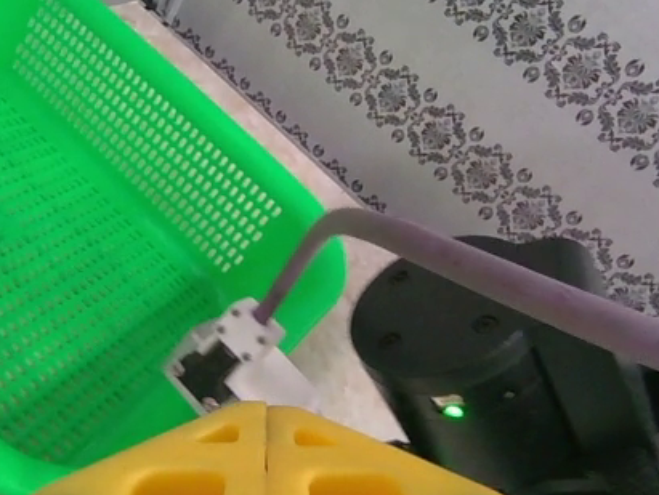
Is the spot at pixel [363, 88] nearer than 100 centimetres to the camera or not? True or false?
true
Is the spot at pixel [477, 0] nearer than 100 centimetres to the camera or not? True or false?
true
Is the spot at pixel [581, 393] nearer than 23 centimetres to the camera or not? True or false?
true
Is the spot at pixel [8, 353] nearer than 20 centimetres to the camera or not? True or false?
false
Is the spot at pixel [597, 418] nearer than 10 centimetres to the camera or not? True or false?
false
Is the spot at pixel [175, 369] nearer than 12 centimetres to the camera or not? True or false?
false
